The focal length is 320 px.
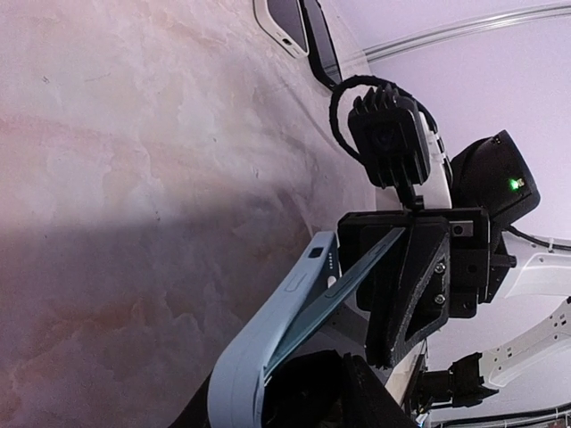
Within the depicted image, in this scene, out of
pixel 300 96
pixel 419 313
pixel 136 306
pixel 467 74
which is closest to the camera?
pixel 136 306

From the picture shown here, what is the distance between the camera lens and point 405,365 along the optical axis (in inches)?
17.79

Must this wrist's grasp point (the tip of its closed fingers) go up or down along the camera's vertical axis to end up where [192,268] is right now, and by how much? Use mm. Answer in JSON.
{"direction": "up", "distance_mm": 28}

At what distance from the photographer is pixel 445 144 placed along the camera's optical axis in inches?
26.92

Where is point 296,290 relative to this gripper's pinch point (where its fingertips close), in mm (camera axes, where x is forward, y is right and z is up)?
(0, 2, 28)

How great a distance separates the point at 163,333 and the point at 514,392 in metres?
0.860

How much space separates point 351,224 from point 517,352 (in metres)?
0.439

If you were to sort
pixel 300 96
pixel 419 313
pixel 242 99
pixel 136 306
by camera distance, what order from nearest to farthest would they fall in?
pixel 136 306
pixel 419 313
pixel 242 99
pixel 300 96

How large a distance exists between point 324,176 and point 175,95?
0.167 m

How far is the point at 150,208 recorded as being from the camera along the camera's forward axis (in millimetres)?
115

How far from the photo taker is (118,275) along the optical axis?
0.097 m

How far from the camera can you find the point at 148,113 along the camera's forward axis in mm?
120

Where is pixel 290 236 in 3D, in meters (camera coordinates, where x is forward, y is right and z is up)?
(0.204, 0.003, -0.014)

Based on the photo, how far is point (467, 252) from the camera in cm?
16.8

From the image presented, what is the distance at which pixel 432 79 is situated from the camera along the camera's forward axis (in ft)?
2.292

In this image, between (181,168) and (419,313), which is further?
(419,313)

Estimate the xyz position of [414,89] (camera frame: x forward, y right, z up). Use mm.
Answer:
(724, 329, 322)

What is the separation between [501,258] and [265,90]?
218mm

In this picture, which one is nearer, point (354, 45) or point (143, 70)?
point (143, 70)

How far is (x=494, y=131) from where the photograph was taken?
0.621 meters

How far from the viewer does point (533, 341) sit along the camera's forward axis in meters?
0.362

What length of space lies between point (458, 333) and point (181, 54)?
786 mm

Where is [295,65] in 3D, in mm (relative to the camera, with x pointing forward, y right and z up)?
(276, 9, 141)

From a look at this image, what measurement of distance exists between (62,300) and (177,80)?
11.1 centimetres

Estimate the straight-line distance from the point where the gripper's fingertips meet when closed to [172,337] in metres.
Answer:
0.048

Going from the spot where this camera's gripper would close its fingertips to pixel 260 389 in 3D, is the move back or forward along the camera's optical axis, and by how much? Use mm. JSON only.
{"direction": "back", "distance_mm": 38}
